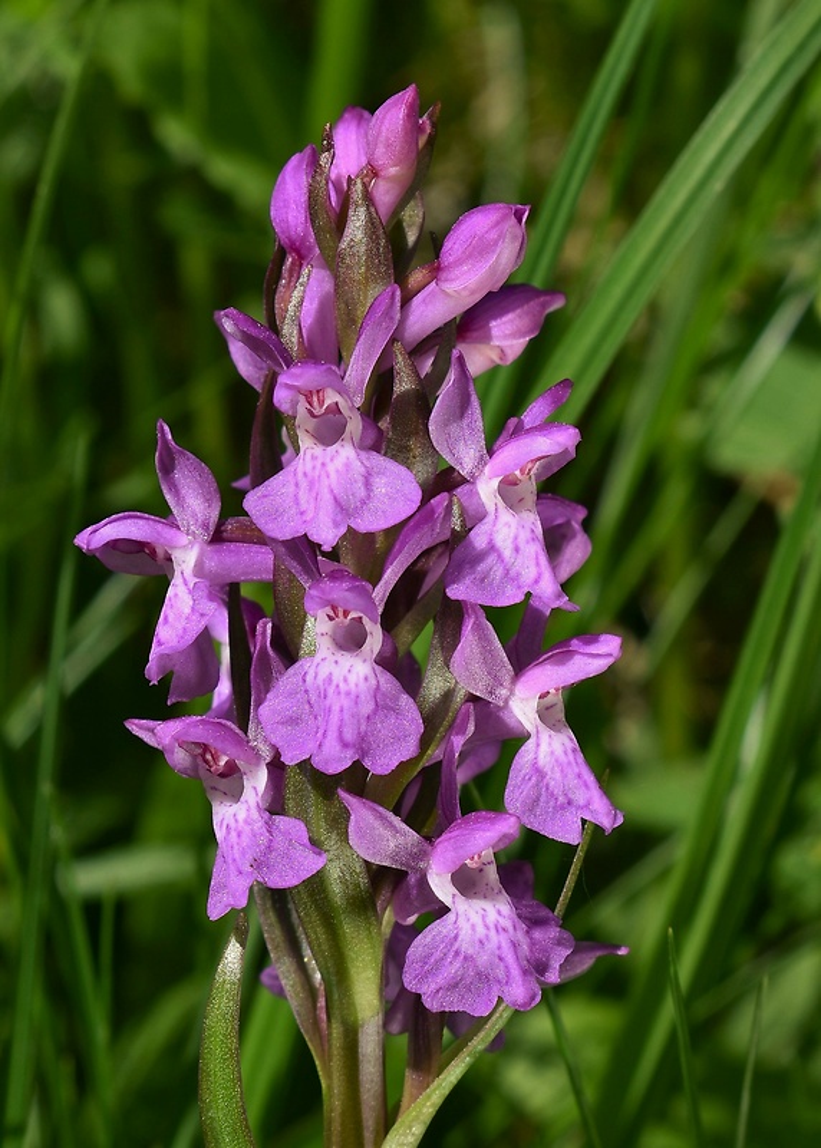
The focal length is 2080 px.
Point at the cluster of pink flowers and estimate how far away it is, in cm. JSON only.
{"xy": [385, 574], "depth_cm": 14.0}
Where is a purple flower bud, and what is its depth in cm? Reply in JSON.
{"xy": [467, 269], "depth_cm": 14.3}
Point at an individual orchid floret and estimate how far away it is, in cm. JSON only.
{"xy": [181, 564], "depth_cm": 14.4}
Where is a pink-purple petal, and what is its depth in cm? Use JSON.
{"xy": [557, 787], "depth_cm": 14.0}
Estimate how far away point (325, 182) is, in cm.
14.4
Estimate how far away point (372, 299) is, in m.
0.14
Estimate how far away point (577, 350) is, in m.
0.18
